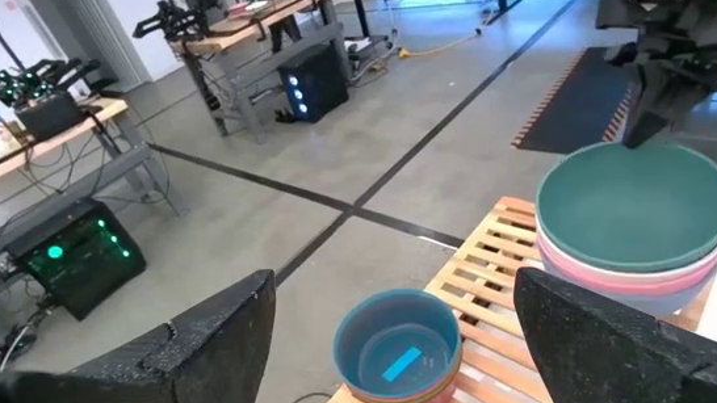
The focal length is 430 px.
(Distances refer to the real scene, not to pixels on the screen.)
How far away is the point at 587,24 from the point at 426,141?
2161 mm

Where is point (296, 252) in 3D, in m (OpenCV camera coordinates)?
(-0.337, 0.277, 2.287)

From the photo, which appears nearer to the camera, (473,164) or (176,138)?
(473,164)

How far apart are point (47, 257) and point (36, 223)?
224mm

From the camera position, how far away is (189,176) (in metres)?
3.430

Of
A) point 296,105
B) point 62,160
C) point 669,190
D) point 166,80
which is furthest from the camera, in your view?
point 166,80

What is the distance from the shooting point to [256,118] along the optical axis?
3437mm

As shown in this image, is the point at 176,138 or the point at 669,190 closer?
the point at 669,190

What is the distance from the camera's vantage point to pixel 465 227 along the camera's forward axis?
208.2cm

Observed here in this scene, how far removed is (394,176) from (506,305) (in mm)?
2177

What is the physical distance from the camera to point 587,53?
10.923 ft

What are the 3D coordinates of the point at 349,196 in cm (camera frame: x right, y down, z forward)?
(-5.3, -3.1, 258.9)

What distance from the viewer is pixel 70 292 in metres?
2.290

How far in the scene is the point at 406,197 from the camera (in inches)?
95.37

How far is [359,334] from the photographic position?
1.420 ft

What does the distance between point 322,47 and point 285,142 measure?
0.821m

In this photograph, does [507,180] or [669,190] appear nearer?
[669,190]

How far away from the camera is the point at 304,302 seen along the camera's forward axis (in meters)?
1.970

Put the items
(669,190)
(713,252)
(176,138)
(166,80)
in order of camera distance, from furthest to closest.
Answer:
1. (166,80)
2. (176,138)
3. (669,190)
4. (713,252)

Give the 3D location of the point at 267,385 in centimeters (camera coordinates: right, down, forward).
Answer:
(-36.3, 73.1, 166.0)

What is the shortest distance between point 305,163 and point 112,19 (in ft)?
12.143

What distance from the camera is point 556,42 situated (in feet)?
11.997

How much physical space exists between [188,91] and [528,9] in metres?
3.996
